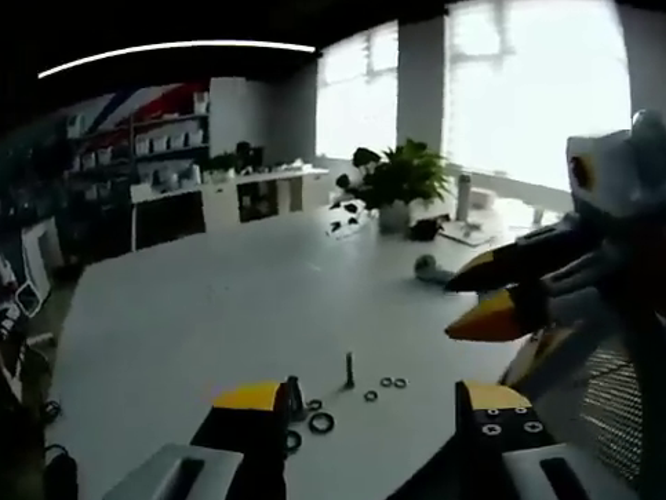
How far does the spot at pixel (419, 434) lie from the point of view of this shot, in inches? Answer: around 12.3 inches
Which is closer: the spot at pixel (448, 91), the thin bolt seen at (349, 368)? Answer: the thin bolt seen at (349, 368)
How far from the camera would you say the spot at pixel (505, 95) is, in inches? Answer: around 79.9 inches
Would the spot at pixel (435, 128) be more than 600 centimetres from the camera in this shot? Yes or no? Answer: no
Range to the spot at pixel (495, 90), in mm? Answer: around 2090 millimetres
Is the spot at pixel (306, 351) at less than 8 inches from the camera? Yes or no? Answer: no
